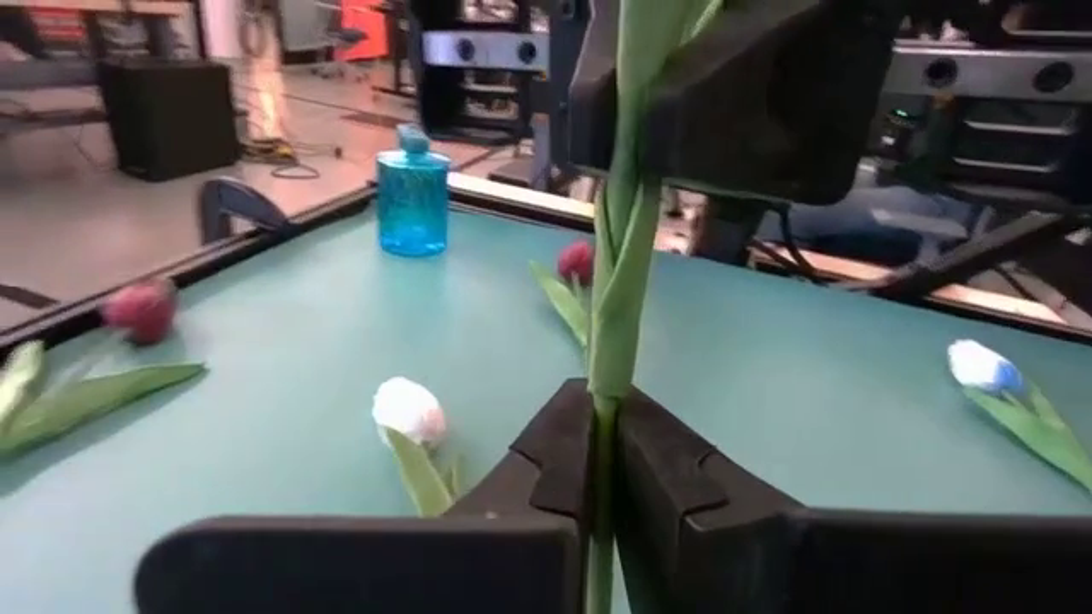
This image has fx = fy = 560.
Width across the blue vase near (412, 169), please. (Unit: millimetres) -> 58 millimetres
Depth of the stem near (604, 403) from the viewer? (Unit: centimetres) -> 9.2 centimetres
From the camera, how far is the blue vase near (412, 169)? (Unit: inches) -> 18.5 inches
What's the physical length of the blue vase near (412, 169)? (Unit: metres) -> 0.112 metres
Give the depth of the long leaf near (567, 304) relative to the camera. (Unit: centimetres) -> 43.0 centimetres
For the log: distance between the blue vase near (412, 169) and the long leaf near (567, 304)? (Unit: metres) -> 0.179 metres
